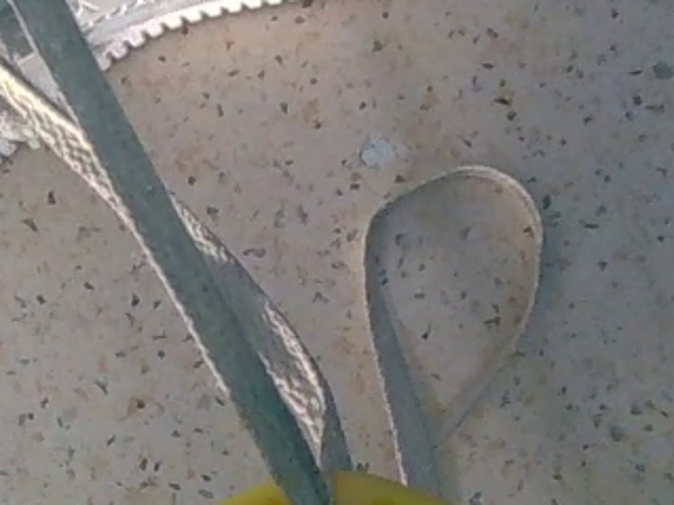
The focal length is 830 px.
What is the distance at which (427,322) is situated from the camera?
0.623 feet

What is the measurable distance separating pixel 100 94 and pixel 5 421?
0.131m

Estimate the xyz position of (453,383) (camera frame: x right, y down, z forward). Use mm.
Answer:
(26, 29, 189)

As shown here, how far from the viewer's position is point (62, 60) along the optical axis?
0.253ft

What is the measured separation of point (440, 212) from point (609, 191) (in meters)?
0.040

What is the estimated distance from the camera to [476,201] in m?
0.193

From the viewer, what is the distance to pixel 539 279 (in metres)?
0.191

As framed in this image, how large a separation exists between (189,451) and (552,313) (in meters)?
0.088

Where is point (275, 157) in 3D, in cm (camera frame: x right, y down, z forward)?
(-1.4, -2.2, 19.3)

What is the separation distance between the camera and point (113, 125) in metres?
0.077

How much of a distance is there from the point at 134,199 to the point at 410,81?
130 mm

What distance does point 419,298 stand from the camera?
0.624 feet

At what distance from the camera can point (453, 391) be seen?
0.188m

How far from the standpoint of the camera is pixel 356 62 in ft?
0.641

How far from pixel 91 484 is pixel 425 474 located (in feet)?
0.242

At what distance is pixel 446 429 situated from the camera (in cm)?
18.7

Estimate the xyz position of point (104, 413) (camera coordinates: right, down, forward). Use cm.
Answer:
(-5.2, 3.6, 18.6)

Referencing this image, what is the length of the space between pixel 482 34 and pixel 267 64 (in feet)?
0.171
